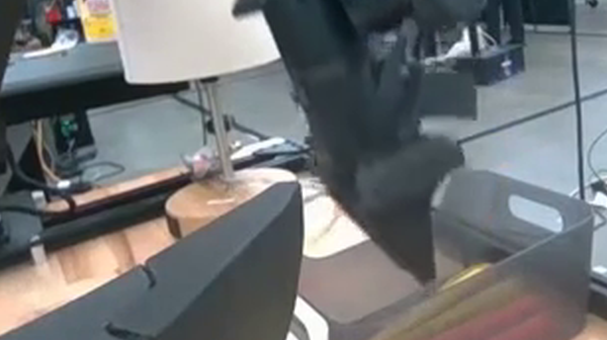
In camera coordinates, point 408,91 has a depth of 0.39 meters.
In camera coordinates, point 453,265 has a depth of 0.53 meters.
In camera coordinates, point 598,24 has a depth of 4.84 meters.
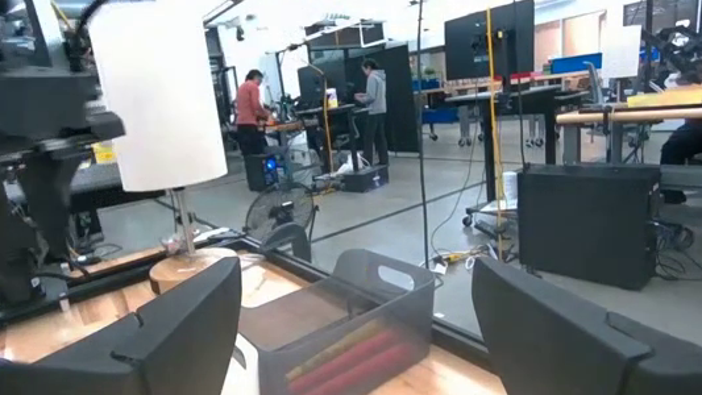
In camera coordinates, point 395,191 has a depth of 4.40 meters.
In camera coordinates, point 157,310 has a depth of 0.07 meters.
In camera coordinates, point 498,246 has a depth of 2.66 meters.
